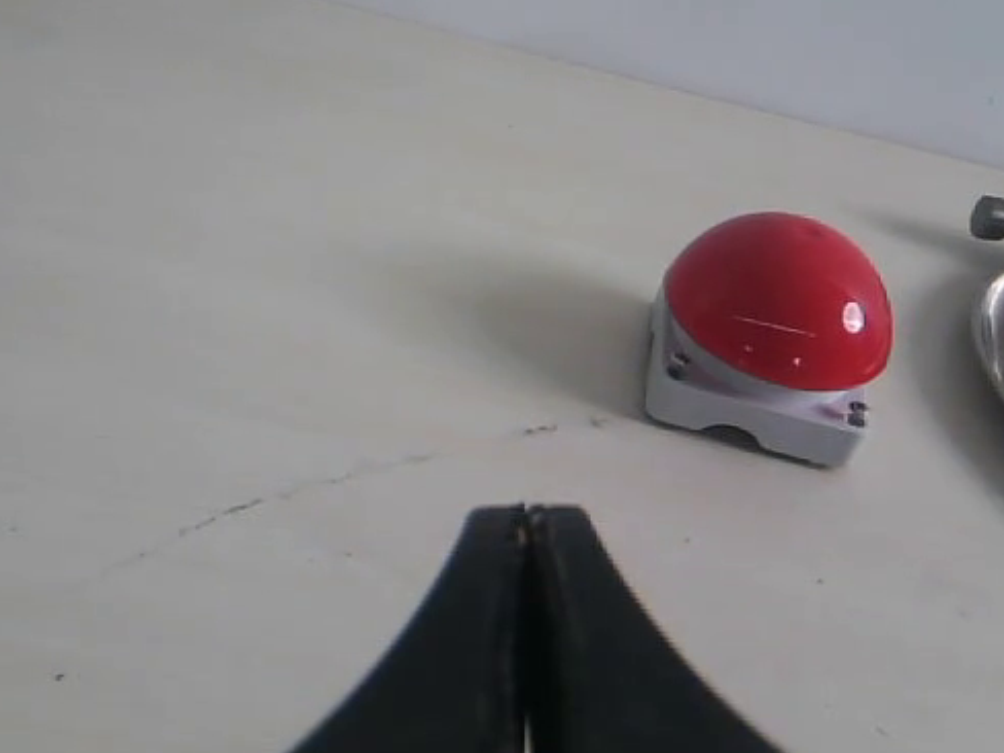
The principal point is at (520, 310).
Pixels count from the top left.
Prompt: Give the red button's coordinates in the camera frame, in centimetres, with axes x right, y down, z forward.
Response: (9.5, -0.8, 38.0)

